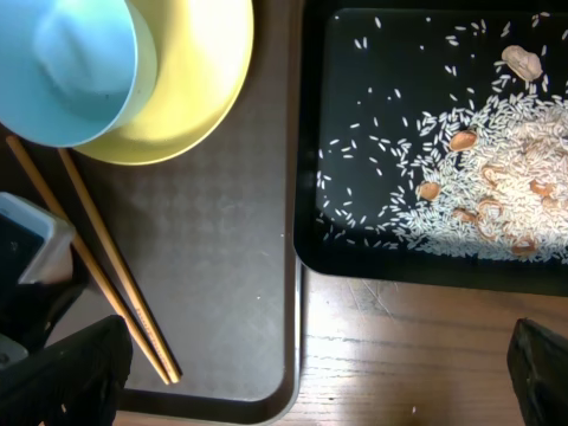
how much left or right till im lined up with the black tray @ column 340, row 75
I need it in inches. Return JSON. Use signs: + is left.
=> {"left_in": -0.6}
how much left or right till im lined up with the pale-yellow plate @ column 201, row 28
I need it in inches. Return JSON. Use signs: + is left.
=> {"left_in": 3.2}
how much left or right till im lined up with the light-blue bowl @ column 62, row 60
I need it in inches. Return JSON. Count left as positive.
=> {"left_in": 7.4}
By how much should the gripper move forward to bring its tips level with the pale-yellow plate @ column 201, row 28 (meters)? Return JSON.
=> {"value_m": 0.222}
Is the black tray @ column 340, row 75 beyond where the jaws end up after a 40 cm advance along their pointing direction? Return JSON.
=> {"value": false}
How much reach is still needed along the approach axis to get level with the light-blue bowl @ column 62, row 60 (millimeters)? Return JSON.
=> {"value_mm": 229}
